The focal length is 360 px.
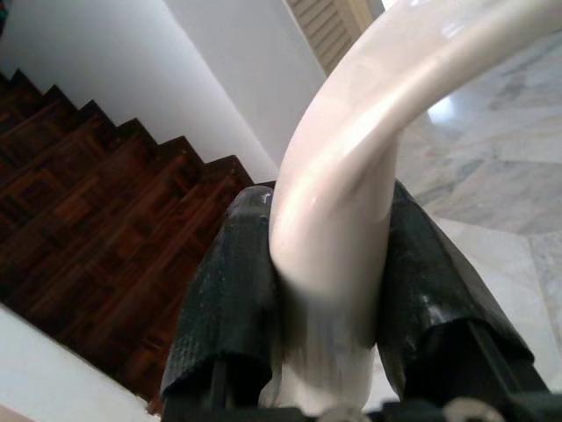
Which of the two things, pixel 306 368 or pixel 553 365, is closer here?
pixel 306 368

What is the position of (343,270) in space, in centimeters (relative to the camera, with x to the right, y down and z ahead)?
(1.1, 1.0, 5.9)

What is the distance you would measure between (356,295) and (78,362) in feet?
3.161

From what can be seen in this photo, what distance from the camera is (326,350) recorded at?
0.070 metres

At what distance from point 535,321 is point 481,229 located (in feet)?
0.864

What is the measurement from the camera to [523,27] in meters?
0.067

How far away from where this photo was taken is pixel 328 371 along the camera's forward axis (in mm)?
73

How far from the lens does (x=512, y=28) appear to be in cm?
6.6

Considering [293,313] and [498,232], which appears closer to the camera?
[293,313]

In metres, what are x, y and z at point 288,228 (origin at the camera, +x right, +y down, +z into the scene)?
(0.001, 0.003, 0.058)

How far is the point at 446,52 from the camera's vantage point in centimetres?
6.9

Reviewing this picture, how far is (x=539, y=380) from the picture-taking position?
0.077 meters

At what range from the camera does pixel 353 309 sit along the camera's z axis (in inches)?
2.52

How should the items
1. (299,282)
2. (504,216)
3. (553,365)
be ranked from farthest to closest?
(504,216) → (553,365) → (299,282)

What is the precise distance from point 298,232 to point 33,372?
0.967 meters

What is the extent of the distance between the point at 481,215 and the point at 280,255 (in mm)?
1072

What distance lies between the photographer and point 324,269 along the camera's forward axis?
0.193 ft

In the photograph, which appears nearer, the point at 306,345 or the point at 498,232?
the point at 306,345

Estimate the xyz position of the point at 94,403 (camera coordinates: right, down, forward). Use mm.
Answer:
(-438, 462, 837)

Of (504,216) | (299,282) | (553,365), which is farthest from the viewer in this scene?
(504,216)

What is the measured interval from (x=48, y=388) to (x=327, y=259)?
0.981m

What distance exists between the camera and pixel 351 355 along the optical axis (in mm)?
71

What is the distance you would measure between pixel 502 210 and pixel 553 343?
0.357m
